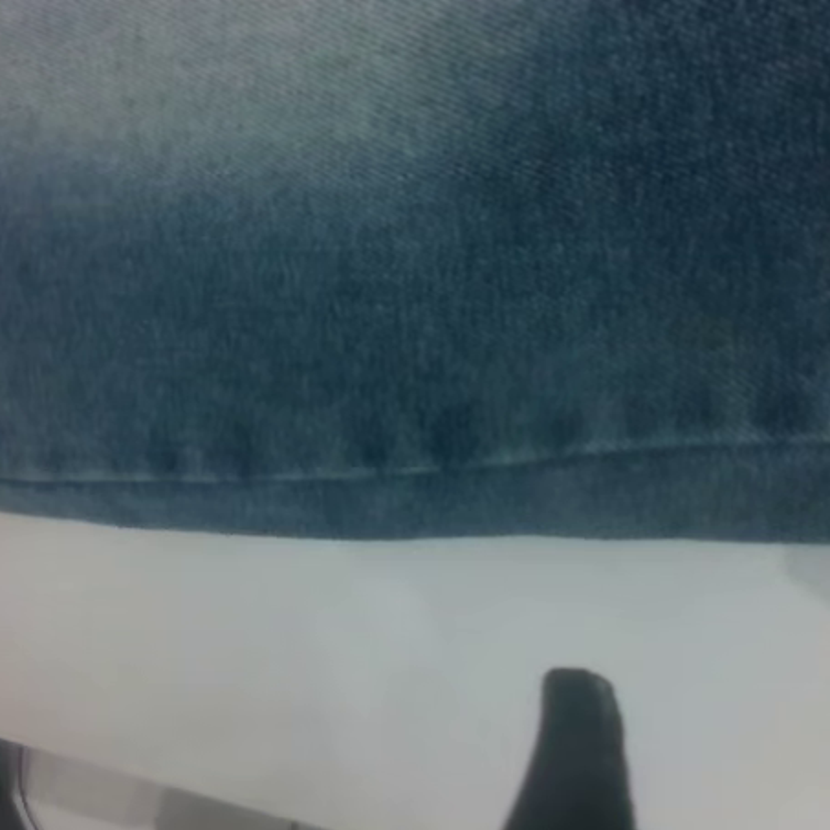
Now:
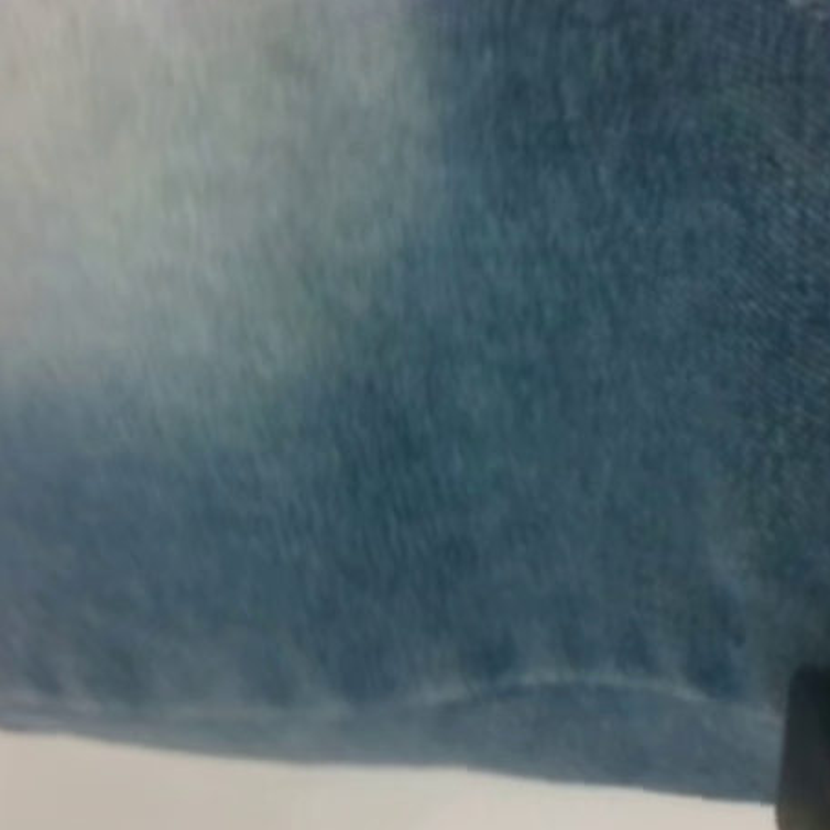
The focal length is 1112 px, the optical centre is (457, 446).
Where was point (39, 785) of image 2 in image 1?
[94, 604]
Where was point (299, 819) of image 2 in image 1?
[356, 614]
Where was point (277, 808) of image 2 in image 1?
[336, 605]
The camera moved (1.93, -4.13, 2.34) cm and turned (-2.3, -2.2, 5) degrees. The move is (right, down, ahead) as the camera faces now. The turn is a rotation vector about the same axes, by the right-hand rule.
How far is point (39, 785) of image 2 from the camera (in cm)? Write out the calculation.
Match in image 1: (94, 604)
Lens distortion: small
Without the rotation = (94, 604) rotated by (2.3, 2.2, -5) degrees = (155, 586)
Shift in y = 586 - 785 = -199 px
Pixels from centre = 586 - 446 = 140 px
Depth = (focal length × move down - pixels from centre × move ahead) / shift = (1112 × (-4.13) - 140 × 2.34) / (-199) = (-4592.56 - 327.6) / (-199) = -4920.16 / (-199) = 24.7 cm
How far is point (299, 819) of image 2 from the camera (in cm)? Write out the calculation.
Match in image 1: (356, 614)
Lens distortion: small
Without the rotation = (356, 614) rotated by (2.3, 2.2, -5) degrees = (412, 575)
Shift in y = 575 - 819 = -244 px
Pixels from centre = 575 - 446 = 129 px
Depth = (focal length × move down - pixels from centre × move ahead) / shift = (1112 × (-4.13) - 129 × 2.34) / (-244) = (-4592.56 - 301.86) / (-244) = -4894.42 / (-244) = 20.1 cm
